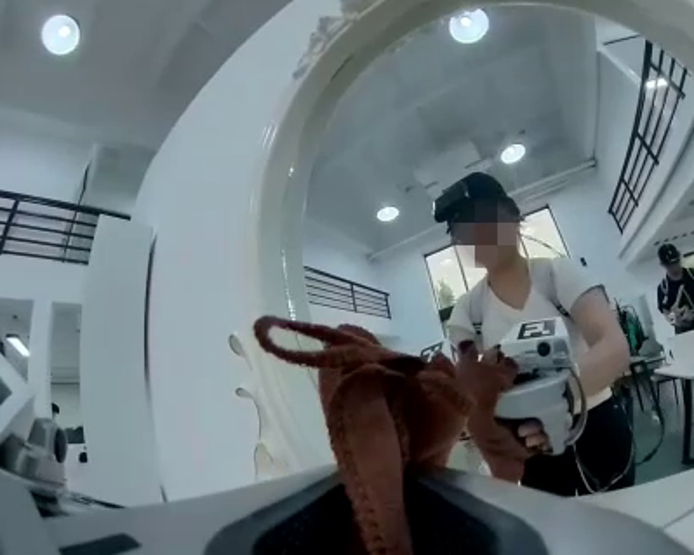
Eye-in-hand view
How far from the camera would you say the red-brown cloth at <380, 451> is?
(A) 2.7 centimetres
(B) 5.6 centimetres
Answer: B
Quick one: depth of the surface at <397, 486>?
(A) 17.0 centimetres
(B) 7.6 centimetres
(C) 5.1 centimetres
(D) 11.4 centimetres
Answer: C
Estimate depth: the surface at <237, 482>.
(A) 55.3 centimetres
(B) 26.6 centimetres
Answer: B
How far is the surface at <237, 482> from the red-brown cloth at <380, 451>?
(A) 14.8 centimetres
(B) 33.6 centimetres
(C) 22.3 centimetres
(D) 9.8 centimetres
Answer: B
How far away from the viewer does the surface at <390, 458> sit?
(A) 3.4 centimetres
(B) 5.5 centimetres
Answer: B
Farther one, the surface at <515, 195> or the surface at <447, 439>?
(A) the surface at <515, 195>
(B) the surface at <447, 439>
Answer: A
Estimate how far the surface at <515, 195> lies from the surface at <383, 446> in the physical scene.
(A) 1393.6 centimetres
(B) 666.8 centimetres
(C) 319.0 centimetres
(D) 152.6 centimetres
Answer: B
